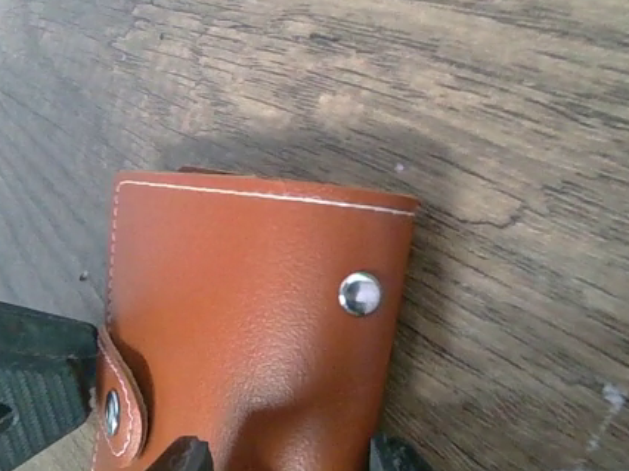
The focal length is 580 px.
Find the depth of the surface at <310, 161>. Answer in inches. 4.5
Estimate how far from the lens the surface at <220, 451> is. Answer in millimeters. 99
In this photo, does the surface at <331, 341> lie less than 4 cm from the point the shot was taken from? no
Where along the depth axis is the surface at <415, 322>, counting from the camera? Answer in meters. 0.097
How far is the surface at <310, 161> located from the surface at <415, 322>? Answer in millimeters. 39
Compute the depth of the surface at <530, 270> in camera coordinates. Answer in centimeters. 8.5
